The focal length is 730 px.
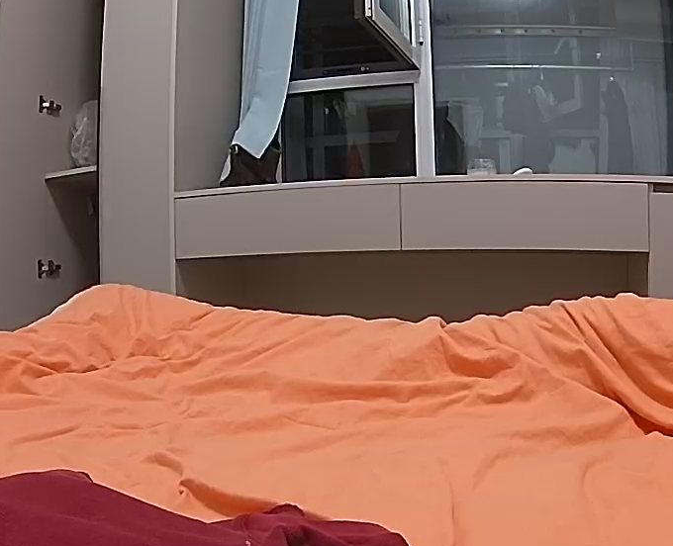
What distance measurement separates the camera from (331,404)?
965 mm

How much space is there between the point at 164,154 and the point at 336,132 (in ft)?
2.746

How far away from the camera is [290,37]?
8.178 feet

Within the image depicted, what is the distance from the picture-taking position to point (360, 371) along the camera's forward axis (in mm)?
1083

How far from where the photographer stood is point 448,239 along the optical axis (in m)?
1.946

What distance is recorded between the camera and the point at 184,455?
2.463ft

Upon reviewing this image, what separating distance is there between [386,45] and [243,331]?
1.371 m

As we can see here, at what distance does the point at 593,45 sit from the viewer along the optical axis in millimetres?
2673

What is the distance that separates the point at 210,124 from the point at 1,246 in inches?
30.72

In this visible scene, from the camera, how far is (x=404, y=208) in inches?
78.01

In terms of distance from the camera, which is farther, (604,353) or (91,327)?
(91,327)

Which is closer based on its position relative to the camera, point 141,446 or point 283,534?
point 283,534

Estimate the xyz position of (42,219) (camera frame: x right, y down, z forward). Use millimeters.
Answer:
(-987, -211, 2341)

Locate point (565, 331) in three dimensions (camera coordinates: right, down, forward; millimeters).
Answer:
(328, 78, 1016)

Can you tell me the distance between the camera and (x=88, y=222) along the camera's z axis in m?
2.567

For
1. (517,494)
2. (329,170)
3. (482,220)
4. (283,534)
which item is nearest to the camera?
(283,534)

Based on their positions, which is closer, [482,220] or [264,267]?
[482,220]

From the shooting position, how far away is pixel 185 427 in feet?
2.957

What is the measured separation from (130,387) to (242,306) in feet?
3.674

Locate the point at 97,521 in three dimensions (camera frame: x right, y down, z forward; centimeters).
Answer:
(-11.7, 11.7, 32.7)

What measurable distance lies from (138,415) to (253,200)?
3.899 feet

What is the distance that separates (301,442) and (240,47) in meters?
2.074

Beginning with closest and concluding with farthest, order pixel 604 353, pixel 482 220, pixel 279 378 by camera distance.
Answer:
1. pixel 604 353
2. pixel 279 378
3. pixel 482 220
